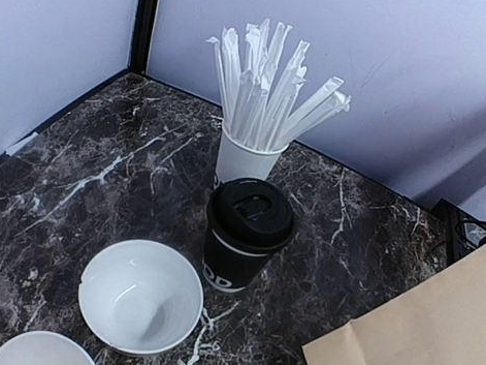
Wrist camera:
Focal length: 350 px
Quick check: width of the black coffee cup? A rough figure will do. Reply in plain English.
I'd estimate 80mm.
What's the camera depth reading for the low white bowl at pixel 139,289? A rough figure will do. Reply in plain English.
The depth is 353mm.
